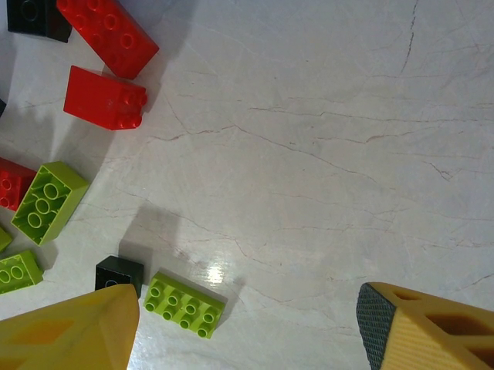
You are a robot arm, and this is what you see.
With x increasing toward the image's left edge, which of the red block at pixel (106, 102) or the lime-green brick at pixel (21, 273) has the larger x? the lime-green brick
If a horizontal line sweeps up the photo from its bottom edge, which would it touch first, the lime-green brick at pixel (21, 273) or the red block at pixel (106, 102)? the lime-green brick
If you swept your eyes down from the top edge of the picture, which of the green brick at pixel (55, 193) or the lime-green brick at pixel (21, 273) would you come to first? the green brick
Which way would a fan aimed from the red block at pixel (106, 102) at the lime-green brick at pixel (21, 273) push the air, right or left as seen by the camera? left
